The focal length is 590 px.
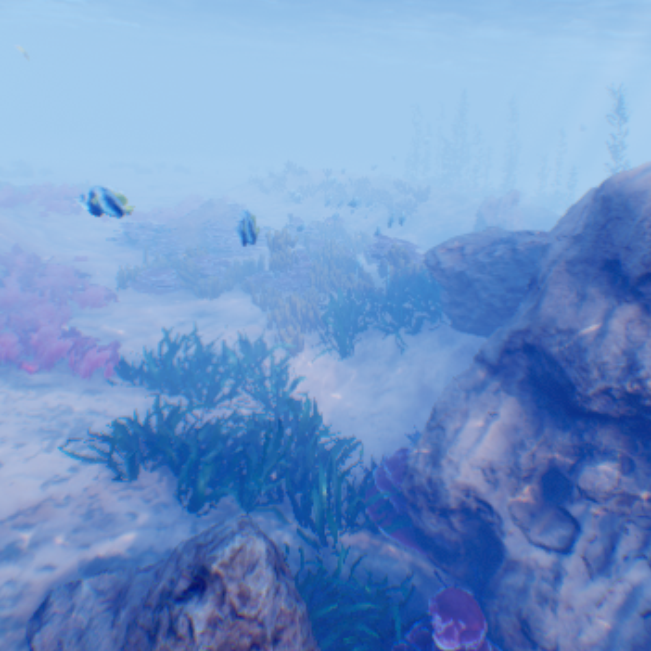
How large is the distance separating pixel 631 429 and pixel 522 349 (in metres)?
1.57

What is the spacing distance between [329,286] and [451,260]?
6.24m

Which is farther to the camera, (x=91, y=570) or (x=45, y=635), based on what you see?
(x=91, y=570)

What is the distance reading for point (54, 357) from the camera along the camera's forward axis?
1287 cm

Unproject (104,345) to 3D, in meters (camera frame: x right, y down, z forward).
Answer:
(-4.86, 0.34, 13.36)

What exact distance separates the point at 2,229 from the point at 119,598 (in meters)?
16.9

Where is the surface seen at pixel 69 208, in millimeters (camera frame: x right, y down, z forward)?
(-11209, -5250, 25554)

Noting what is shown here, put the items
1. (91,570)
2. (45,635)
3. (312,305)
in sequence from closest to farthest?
(45,635) → (91,570) → (312,305)

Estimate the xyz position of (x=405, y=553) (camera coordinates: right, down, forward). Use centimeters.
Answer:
(113, 313, 906)

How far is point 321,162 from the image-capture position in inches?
2763

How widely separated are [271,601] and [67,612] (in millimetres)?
2559

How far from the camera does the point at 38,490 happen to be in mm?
8760

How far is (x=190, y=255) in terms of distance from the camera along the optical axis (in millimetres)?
19773

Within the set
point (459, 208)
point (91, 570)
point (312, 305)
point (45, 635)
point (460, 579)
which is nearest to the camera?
point (45, 635)

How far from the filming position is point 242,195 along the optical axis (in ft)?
122

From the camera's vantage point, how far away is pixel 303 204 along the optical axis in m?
34.7

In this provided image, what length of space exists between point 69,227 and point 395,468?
2001 centimetres

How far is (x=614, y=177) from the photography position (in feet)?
24.4

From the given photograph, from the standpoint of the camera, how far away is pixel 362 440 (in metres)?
11.9

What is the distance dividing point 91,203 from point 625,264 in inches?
255

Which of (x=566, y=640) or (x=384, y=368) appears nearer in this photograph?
(x=566, y=640)

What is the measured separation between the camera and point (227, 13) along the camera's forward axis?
41.3 m

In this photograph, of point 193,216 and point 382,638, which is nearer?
point 382,638
